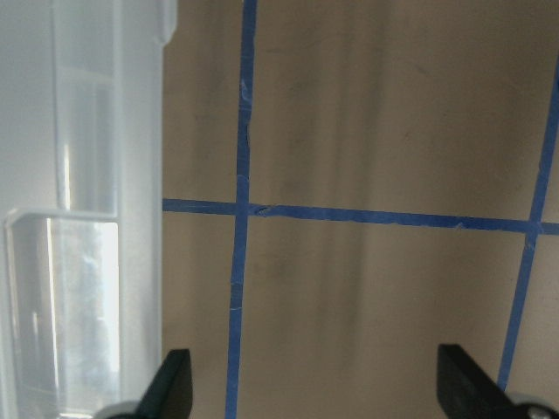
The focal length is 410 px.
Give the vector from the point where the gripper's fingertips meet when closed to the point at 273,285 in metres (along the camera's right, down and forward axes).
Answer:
(-0.018, 0.005, 0.175)

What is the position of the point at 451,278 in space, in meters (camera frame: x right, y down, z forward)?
(0.141, 0.058, 0.338)

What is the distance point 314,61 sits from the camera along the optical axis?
0.300 meters

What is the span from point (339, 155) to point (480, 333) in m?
0.198

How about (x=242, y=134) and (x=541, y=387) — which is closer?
(x=242, y=134)

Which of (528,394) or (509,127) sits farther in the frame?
(528,394)

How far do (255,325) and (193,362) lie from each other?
0.063 m

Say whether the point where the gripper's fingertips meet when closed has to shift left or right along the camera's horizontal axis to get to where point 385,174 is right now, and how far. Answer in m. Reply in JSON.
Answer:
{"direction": "right", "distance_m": 0.070}

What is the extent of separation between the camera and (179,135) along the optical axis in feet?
1.009

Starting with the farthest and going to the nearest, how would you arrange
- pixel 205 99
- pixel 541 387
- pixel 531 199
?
pixel 541 387, pixel 531 199, pixel 205 99

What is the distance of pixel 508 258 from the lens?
13.23 inches

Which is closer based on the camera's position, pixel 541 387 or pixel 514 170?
pixel 514 170

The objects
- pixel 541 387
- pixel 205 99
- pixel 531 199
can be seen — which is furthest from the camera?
pixel 541 387

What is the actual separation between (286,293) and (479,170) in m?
0.182

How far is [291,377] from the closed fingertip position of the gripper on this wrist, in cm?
21.1

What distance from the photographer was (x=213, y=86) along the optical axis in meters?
0.302

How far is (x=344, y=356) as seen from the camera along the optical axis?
1.147 ft

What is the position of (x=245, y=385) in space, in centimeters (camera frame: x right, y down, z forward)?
(-3.1, 15.3, 35.2)

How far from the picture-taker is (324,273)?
33.4cm

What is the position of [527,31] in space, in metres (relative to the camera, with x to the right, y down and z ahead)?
(0.183, -0.132, 0.300)

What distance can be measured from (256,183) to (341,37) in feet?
0.411

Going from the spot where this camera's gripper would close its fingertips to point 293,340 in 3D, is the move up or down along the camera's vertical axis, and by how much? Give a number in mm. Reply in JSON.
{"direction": "down", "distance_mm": 53}

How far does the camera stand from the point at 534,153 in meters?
0.319

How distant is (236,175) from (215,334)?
0.445ft

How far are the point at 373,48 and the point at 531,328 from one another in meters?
0.272

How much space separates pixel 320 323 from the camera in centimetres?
34.3

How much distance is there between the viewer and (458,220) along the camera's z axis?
1.077 feet
